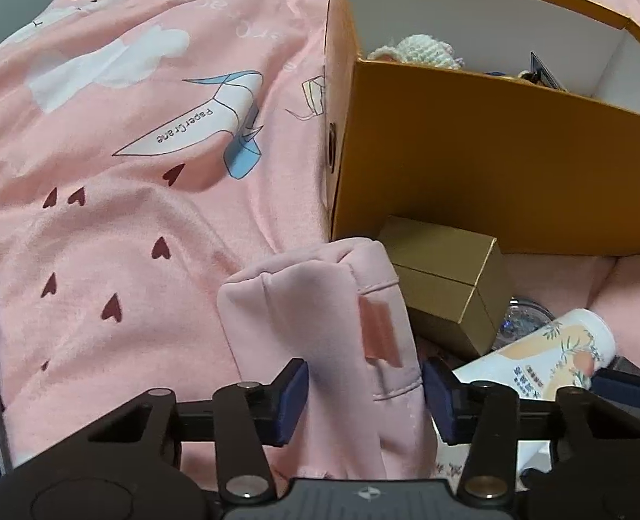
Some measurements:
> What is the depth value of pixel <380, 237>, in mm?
about 193 millimeters
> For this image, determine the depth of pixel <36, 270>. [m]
about 0.155 meters
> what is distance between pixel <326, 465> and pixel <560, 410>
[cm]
about 9.4 centimeters
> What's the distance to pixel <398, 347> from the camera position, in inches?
about 5.1 inches
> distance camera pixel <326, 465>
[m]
about 0.141 meters
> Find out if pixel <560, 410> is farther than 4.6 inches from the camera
no
